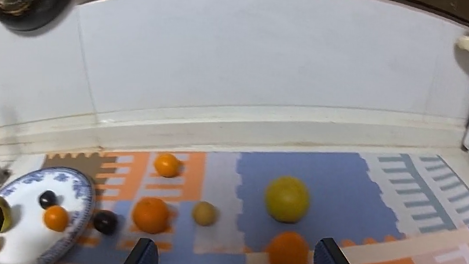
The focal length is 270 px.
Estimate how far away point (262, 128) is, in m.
0.413
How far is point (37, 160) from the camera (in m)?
0.402
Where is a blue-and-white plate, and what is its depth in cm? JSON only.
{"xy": [71, 236], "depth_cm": 25.4}
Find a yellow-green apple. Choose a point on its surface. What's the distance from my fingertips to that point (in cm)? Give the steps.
Where the fingertips would meet: pixel (238, 242), depth ≈ 12.9 cm
Yellow-green apple: pixel (287, 198), depth ≈ 27.1 cm
Forward = object depth - fingertip depth = 27.1 - 12.9 = 14.2 cm
Right of the fingertips ≈ 5.1 cm
Down from the fingertips ≈ -0.5 cm
Total distance = √(forward² + right² + down²) = √(14.2² + 5.1² + (-0.5)²) = 15.1 cm
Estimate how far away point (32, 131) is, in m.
0.411
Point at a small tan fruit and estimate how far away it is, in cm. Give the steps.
Location: (204, 213)
Opposite edges: (192, 210), (217, 218)
Size in pixels = √((217 - 192)² + (218 - 210)²) = 26 px
Actual size ≈ 2.8 cm
Depth = focal length × actual size / size in pixels = 270 × 2.8 / 26 = 29.1 cm
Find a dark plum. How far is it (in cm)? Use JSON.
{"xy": [46, 199], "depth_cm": 29.0}
